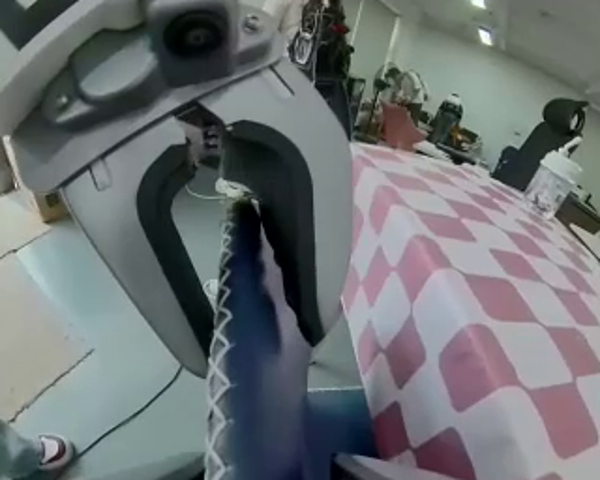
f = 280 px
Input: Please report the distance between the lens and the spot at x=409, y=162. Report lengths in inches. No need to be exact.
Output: 24 inches
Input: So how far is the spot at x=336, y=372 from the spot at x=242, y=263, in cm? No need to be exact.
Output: 98 centimeters
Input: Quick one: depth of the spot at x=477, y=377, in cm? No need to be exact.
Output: 20 centimeters
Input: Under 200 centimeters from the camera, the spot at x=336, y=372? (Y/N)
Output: Y
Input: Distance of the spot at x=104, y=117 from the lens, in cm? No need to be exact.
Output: 9 centimeters
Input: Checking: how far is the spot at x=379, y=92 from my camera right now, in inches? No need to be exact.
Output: 195 inches
